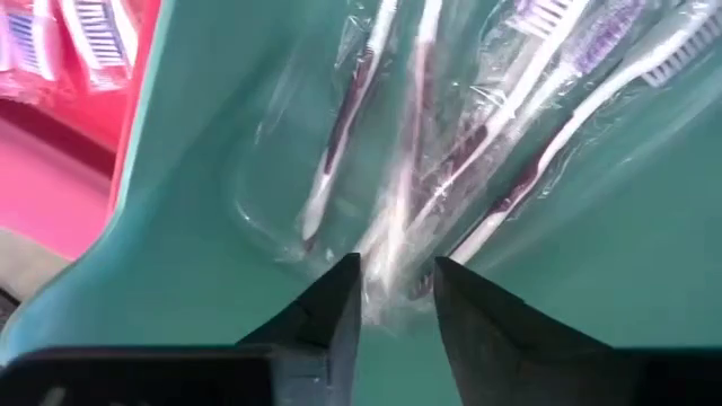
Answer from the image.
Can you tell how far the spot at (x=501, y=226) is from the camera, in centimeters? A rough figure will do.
about 18 cm
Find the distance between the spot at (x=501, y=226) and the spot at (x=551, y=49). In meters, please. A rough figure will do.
about 0.08 m
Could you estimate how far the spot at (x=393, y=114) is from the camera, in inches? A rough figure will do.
about 6 in
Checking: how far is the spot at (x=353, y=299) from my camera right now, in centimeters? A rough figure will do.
about 8 cm
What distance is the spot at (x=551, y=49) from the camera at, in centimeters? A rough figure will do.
about 13 cm
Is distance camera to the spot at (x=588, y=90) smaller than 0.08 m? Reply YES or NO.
NO
